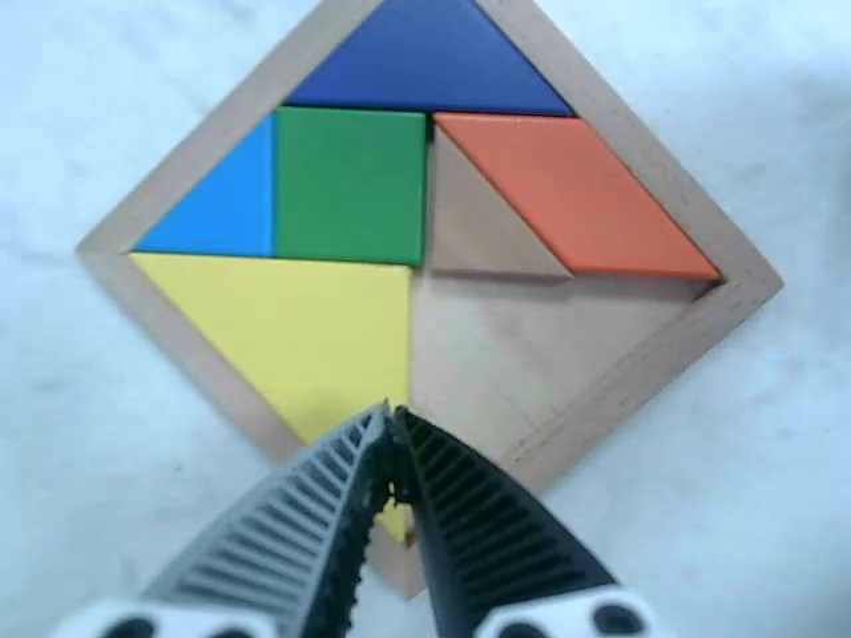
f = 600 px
The physical width of the green square comes out to 1.4 inches.
